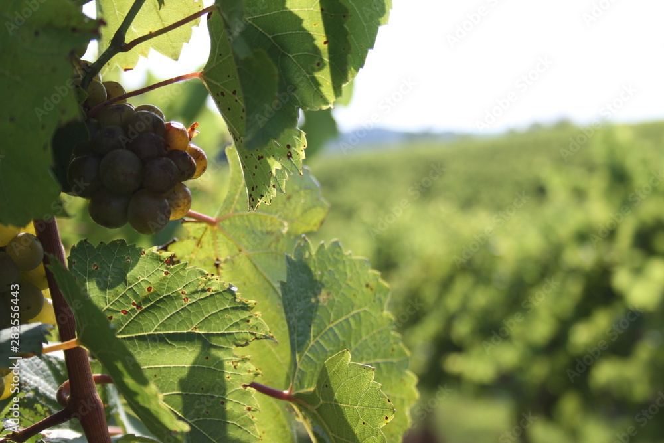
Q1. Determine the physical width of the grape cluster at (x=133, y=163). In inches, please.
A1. 1.8 in

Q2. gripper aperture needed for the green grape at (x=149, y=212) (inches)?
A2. 0.6 in

